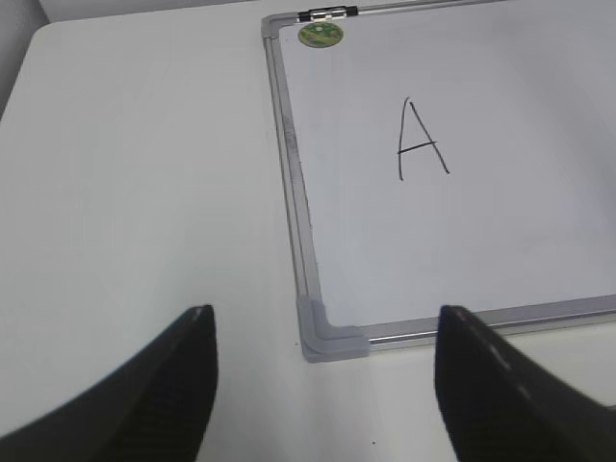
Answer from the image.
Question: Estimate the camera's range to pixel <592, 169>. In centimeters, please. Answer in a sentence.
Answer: I'd estimate 44 cm.

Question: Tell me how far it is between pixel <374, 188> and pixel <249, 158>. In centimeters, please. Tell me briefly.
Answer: Looks like 13 cm.

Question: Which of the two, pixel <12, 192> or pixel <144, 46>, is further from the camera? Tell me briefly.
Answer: Looks like pixel <144, 46>.

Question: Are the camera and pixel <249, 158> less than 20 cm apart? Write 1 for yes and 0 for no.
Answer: 0

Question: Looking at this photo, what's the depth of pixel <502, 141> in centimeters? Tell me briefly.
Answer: 46 cm, roughly.

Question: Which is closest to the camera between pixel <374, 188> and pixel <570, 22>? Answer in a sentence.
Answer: That would be pixel <374, 188>.

